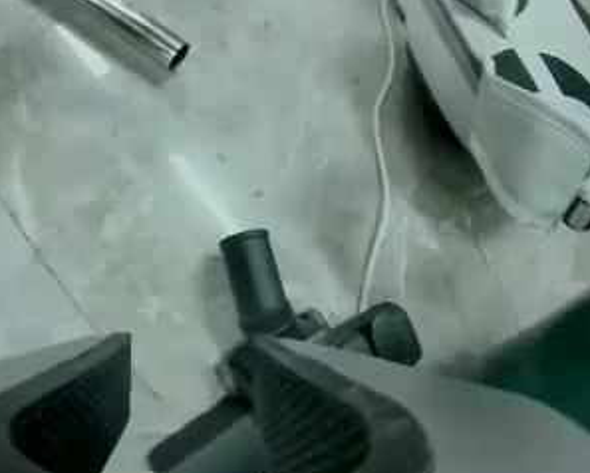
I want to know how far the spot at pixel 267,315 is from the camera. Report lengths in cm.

21.7 centimeters.

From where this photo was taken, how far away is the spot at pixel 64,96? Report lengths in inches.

Roughly 7.5 inches from the viewpoint.

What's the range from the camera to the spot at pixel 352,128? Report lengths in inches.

Around 13.9 inches.

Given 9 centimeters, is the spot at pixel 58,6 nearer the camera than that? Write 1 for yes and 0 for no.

0

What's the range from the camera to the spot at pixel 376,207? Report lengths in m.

0.350 meters or so.

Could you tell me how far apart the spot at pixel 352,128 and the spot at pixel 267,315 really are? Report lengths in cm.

About 24.4 centimeters apart.

